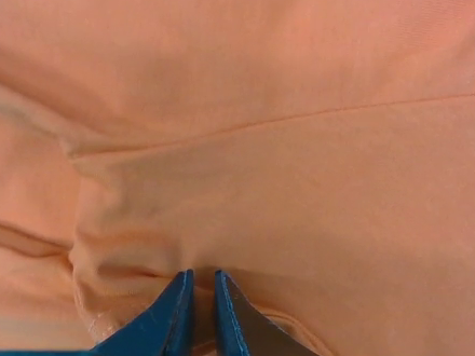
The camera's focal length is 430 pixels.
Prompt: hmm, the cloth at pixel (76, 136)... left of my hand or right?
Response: left

